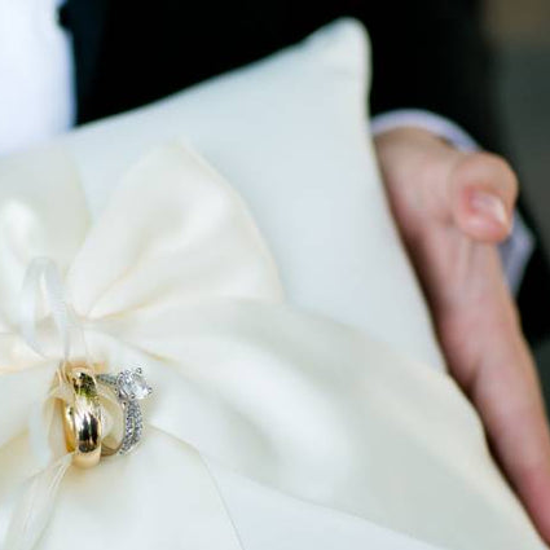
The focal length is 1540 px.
Taking 60 cm as the threshold, is the spot at (307, 377) beyond it from the camera?
Options: No | Yes

No

closer to camera: the spot at (454, 298) or the gold wedding band at (84, 419)?
Options: the gold wedding band at (84, 419) | the spot at (454, 298)

the gold wedding band at (84, 419)

distance camera the diamond engagement ring at (130, 403)
Options: 49.8 cm | 33.2 cm

33.2 cm

Need depth of the spot at (361, 207) from the camera.
Options: 60.4 cm | 22.6 cm | 36.9 cm | 98.8 cm

36.9 cm

Is the spot at (70, 161) at less than 50 cm from the camera?
Options: No | Yes

Yes

